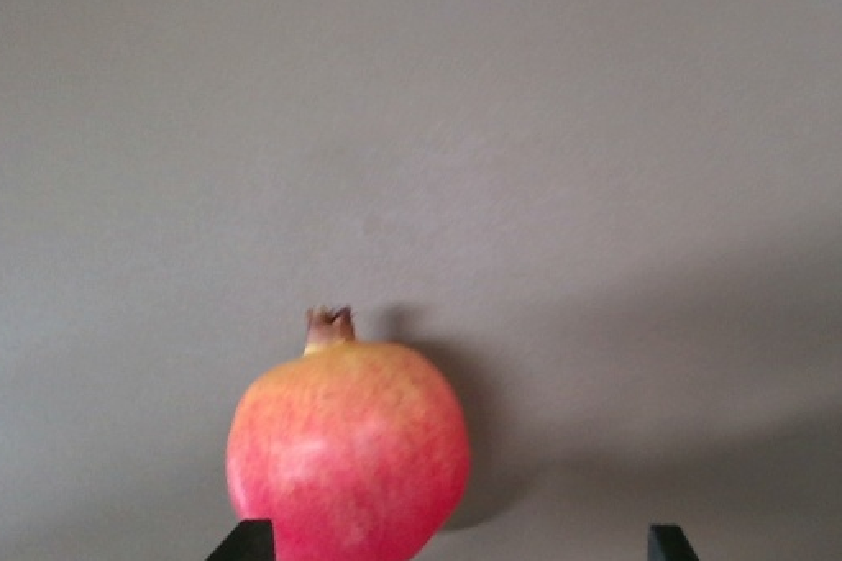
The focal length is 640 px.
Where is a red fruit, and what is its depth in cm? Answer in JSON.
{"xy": [348, 453], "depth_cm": 17.8}
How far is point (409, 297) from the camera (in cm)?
24.3
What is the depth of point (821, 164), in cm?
21.4
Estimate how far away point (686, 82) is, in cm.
21.9
